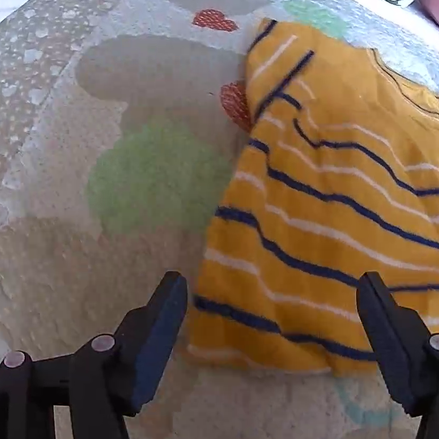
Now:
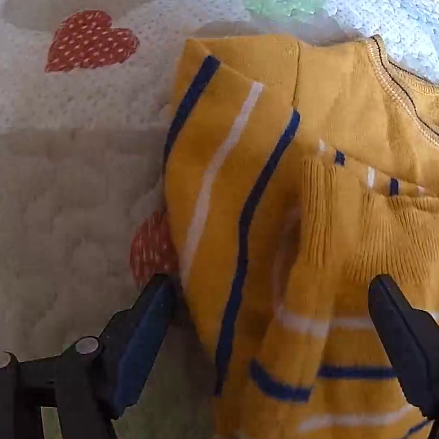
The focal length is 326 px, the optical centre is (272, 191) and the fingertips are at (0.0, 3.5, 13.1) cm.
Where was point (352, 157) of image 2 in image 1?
[339, 105]
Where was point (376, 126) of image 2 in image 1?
[368, 86]
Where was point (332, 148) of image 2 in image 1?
[322, 94]
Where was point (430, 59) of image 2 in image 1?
[424, 78]
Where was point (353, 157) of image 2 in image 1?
[341, 105]
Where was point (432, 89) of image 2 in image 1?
[418, 87]
